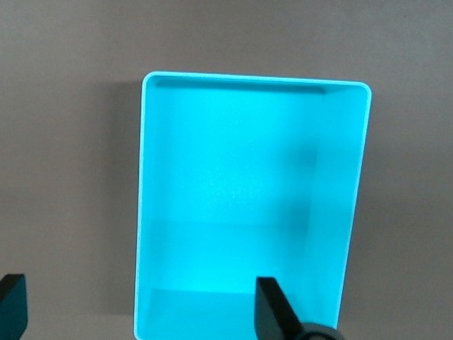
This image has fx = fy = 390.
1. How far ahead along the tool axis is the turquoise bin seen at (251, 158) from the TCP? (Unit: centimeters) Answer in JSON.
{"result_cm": 34.8}
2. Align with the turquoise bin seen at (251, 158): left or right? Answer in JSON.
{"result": "right"}
